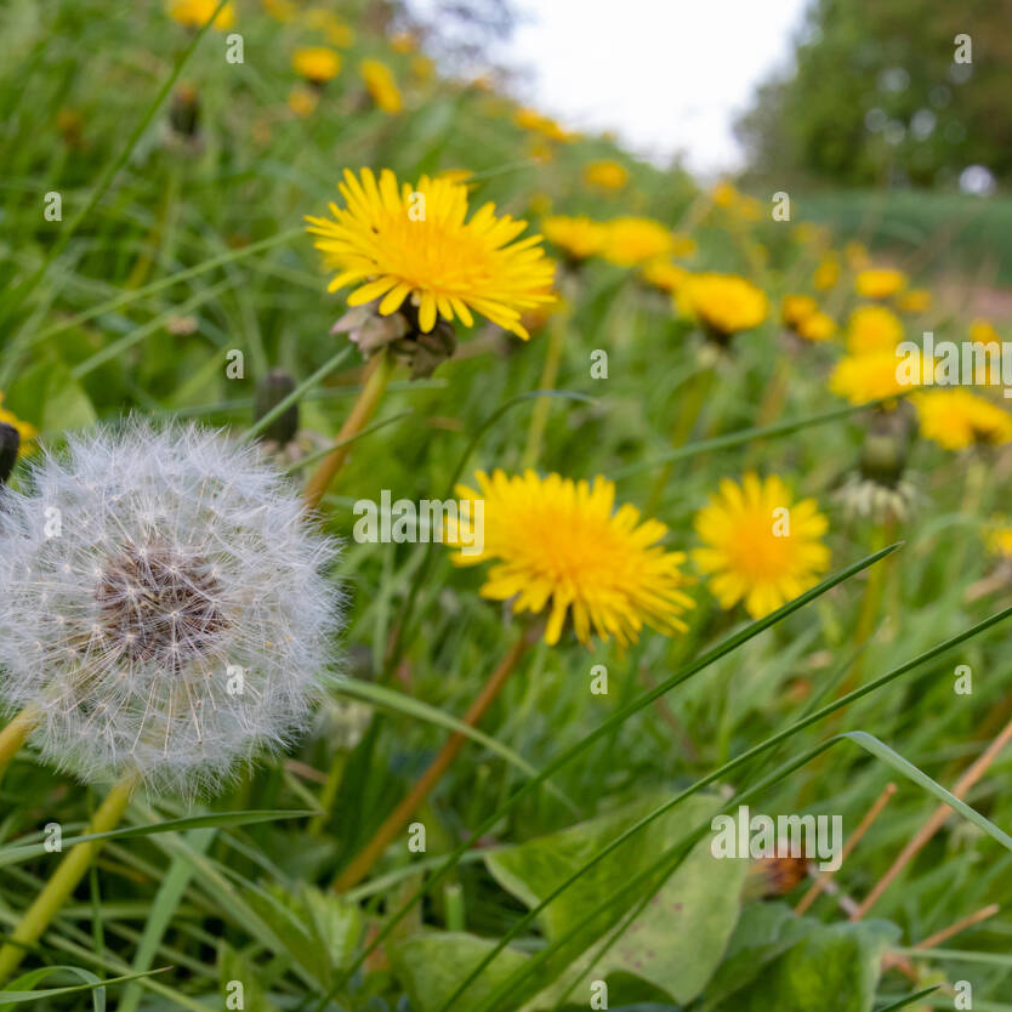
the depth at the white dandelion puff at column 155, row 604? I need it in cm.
About 21.1 cm.
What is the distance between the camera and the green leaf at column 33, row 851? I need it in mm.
Close to 210 mm.
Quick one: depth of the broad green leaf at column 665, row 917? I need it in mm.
About 272 mm from the camera.
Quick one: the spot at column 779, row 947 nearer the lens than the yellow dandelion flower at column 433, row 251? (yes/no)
no
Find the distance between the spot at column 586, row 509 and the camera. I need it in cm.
Its depth is about 29.1 cm.
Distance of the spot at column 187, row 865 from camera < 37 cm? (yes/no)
yes
